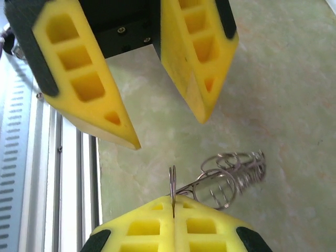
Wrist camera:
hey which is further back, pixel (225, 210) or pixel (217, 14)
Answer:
Pixel (225, 210)
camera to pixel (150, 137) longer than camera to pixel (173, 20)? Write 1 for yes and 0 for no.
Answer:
1
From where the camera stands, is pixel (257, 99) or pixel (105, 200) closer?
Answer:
Pixel (105, 200)
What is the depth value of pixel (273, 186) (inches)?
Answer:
Around 11.2 in
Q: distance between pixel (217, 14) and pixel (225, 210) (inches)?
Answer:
Around 9.8 in
